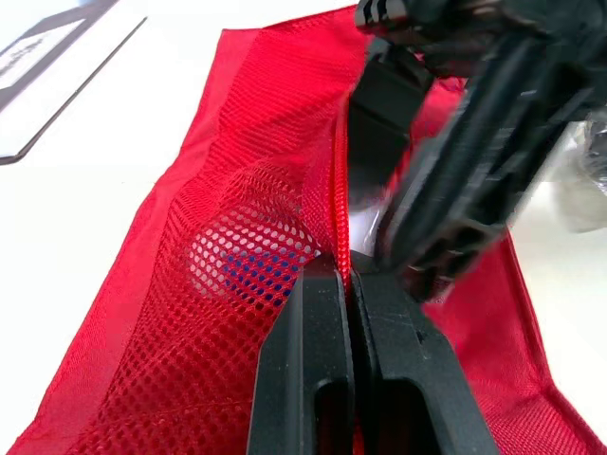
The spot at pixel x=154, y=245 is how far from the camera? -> ~16.3 centimetres
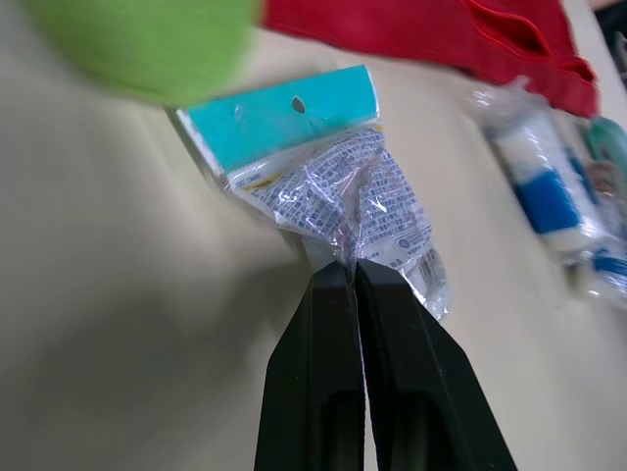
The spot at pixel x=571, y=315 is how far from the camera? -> ~23.3 centimetres
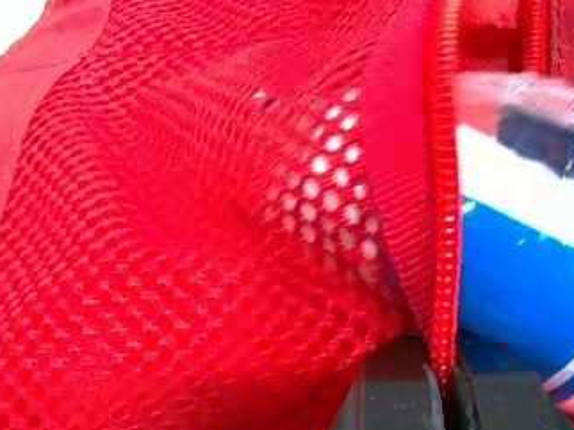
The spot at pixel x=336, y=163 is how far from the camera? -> ~10.4 centimetres
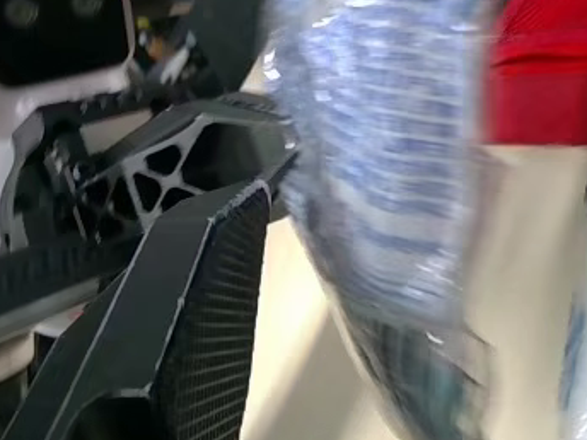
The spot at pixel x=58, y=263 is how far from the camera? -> ~16.6 centimetres
